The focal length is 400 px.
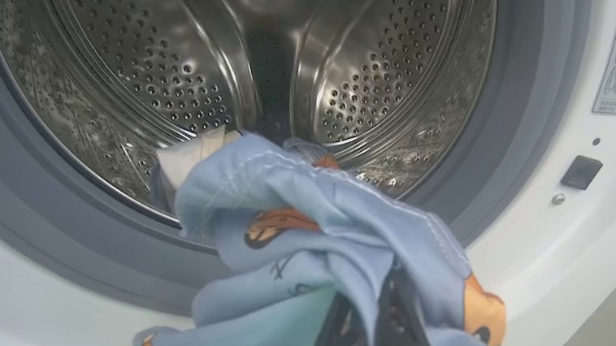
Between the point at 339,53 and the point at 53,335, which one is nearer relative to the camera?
the point at 53,335

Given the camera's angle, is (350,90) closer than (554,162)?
No

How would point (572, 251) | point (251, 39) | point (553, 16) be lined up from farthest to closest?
point (251, 39) → point (572, 251) → point (553, 16)

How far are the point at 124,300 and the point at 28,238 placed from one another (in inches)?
2.85

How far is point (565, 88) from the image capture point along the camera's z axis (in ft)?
0.670

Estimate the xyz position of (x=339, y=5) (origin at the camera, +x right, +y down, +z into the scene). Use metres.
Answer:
(0.040, -0.202, 0.517)

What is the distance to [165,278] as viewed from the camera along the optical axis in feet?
0.947

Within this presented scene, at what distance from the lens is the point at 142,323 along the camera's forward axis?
0.298m

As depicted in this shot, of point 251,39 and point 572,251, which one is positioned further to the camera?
point 251,39

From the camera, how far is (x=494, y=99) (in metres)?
0.247

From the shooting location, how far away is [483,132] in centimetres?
25.3

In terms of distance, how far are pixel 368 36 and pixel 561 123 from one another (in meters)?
0.364

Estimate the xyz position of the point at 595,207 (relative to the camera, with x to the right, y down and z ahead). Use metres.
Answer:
(0.195, 0.021, 0.241)

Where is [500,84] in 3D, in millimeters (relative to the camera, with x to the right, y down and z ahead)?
(118, -56, 240)

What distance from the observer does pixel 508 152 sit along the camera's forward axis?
8.85 inches

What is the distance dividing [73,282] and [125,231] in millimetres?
44

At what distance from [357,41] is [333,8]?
0.051 m

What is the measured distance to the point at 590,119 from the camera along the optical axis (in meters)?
0.216

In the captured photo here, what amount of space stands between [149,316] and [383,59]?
43.0 cm

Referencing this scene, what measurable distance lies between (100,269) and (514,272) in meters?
0.291

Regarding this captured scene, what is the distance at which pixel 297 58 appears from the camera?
54.3 centimetres

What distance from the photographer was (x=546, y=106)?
0.208m

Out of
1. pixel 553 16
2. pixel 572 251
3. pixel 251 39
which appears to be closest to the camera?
pixel 553 16
